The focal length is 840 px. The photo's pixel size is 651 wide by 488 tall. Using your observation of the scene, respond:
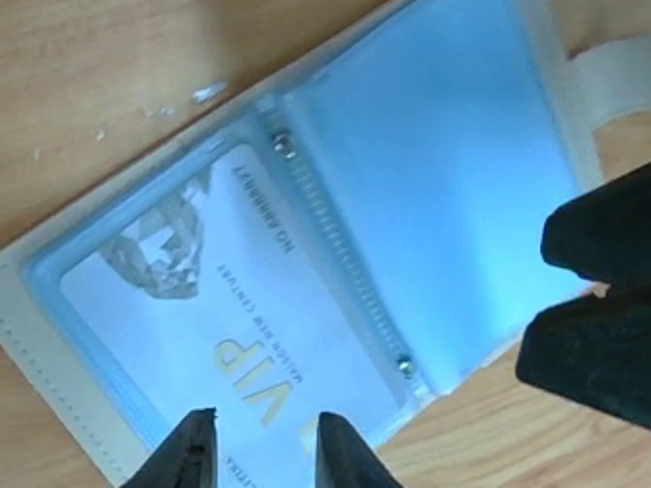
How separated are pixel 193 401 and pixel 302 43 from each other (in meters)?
0.091

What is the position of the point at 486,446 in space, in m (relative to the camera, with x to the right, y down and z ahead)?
(0.049, 0.063, 0.258)

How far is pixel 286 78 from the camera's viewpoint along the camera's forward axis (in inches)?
7.94

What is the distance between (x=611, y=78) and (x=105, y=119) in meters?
0.142

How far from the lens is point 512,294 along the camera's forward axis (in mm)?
239

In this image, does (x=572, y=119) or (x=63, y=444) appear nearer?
(x=63, y=444)

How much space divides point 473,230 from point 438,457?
71 millimetres

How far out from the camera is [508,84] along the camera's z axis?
22.3cm

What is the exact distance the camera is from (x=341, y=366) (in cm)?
22.1

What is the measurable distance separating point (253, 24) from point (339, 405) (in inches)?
3.88

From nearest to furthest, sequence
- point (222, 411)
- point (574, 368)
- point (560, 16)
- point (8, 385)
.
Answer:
point (574, 368) < point (8, 385) < point (222, 411) < point (560, 16)

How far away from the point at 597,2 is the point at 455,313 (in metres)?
0.091

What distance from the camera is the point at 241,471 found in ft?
0.702

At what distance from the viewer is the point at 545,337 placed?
11.0 centimetres

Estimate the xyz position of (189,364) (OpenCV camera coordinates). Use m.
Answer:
(-0.034, 0.030, 0.206)

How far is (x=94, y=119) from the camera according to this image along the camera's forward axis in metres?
0.185

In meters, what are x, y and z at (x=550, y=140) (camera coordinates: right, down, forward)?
(0.060, -0.027, 0.233)

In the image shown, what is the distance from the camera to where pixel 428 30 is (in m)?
0.210

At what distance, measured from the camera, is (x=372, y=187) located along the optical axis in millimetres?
213

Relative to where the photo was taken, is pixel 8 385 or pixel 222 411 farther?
pixel 222 411

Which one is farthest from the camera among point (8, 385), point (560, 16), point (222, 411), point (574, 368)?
point (560, 16)

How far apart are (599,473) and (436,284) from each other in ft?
0.351
